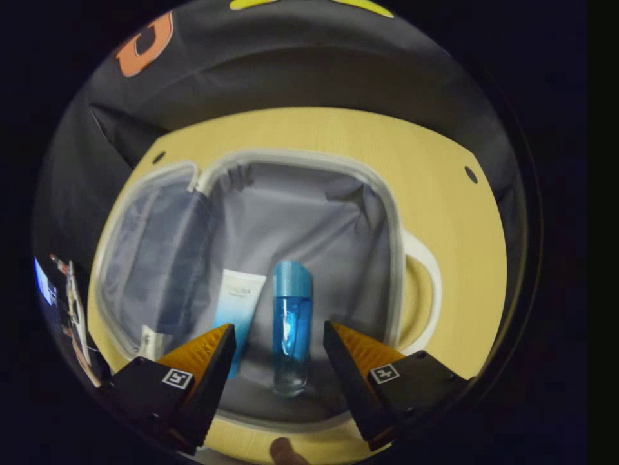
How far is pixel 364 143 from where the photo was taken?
367 mm

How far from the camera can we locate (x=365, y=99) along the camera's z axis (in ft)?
1.151

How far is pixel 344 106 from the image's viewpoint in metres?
0.395

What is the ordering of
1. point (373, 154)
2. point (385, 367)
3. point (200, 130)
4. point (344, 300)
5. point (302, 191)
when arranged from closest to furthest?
point (385, 367)
point (344, 300)
point (302, 191)
point (373, 154)
point (200, 130)

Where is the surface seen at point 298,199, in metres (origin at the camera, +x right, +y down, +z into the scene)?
(-0.015, -0.052, 0.284)

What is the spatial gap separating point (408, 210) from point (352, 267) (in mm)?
148

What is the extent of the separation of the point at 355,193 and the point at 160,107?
0.520 meters

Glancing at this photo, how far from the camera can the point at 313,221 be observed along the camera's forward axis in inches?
10.65

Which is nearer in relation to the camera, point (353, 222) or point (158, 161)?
point (353, 222)

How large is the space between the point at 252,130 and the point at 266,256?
1.126 feet

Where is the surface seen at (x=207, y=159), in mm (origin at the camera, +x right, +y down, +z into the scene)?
(-220, -186, 381)

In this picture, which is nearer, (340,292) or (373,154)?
(340,292)

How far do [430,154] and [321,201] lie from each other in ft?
0.980

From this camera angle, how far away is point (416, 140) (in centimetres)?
37.3

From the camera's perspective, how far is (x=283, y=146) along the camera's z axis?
14.54 inches

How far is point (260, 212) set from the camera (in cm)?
28.3

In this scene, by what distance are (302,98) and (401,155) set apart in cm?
26.8

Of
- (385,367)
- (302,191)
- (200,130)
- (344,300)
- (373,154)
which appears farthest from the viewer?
(200,130)

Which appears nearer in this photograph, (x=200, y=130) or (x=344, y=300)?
(x=344, y=300)

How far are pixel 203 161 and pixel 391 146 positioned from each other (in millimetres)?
411

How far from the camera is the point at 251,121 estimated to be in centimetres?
42.0

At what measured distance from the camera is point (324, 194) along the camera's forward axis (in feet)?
0.893

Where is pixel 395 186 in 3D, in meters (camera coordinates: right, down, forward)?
(0.148, -0.087, 0.315)
